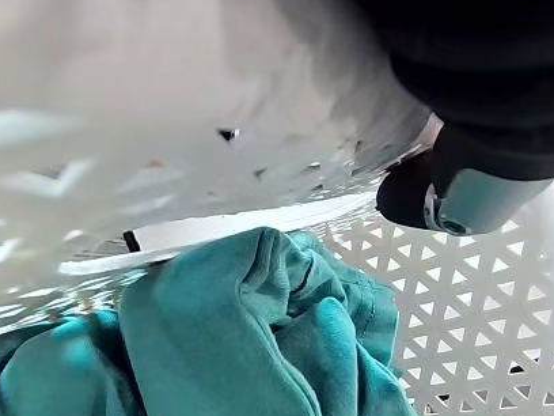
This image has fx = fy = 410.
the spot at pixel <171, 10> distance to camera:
41 millimeters
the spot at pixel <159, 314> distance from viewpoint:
102 millimeters
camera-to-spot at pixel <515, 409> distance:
178 millimeters
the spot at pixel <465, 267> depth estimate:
193 millimeters
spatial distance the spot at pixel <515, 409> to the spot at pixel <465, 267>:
64 millimeters
